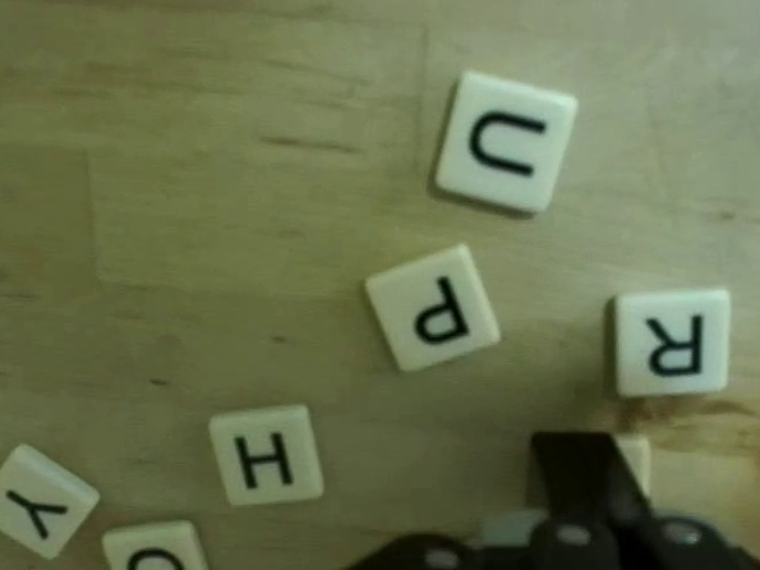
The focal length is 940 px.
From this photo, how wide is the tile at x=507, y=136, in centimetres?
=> 2 centimetres
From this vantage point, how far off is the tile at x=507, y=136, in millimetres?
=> 148 millimetres
